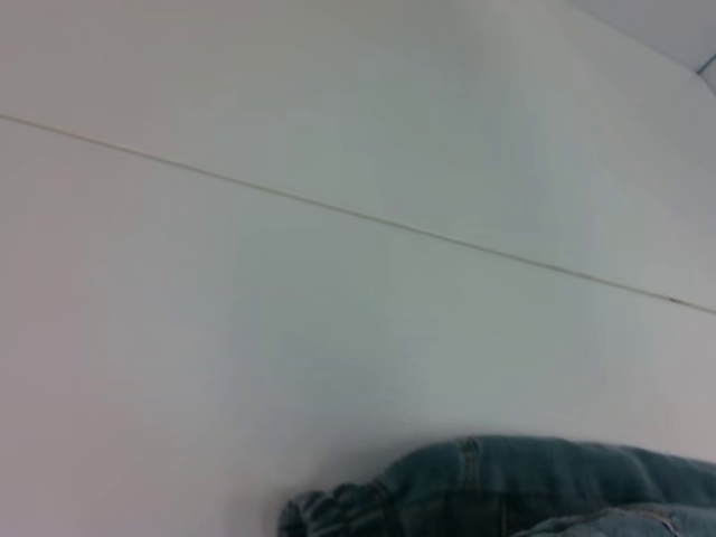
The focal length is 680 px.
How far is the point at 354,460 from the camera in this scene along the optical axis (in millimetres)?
305

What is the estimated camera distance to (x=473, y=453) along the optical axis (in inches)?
12.34

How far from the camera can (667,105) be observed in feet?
3.031

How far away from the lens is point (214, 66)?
0.443 meters

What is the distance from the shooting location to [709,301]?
1.985ft

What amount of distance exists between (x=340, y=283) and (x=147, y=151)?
124 mm

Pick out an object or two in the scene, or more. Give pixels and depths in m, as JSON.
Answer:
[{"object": "denim", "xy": [526, 492], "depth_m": 0.330}]

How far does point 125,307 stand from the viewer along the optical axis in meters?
0.295

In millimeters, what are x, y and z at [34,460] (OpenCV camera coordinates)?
(-109, 65, 238)

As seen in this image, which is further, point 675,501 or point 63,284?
point 675,501

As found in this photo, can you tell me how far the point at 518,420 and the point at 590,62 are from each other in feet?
2.102

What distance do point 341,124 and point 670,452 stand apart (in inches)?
11.96

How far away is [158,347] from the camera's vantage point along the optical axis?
0.953 ft

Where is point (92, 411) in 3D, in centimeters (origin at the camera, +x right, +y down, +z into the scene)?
(-9.7, 5.2, 25.9)

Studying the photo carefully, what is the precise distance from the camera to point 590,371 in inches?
17.45

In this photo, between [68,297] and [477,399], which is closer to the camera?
[68,297]

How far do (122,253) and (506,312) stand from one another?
9.51 inches

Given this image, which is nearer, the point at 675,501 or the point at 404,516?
the point at 404,516
